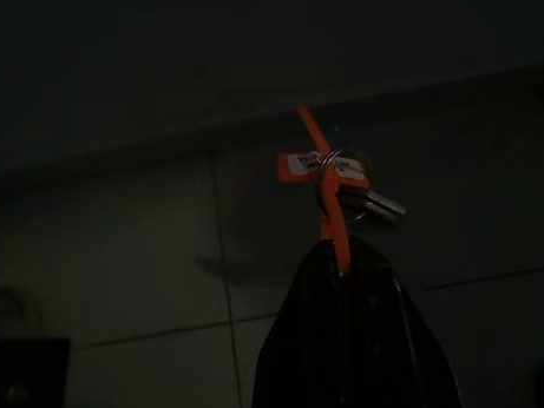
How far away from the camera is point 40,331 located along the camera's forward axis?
0.755 metres

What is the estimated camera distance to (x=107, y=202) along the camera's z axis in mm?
788

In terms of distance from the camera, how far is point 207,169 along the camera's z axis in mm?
755

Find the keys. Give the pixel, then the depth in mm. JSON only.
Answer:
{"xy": [338, 179], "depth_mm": 120}

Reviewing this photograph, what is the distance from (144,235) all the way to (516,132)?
23.01 inches

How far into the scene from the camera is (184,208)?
29.56 inches

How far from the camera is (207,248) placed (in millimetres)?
723

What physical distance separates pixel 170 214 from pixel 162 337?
0.187m

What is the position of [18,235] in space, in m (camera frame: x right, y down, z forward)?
(-0.415, 0.051, 0.805)

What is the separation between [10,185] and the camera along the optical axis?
827mm

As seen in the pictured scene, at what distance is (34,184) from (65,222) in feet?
0.296

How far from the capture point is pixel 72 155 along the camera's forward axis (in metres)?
0.792

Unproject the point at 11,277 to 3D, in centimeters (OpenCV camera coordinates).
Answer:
(-41.8, 11.8, 79.0)

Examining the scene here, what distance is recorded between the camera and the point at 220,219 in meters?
0.726

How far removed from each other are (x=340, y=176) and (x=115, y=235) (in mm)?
706
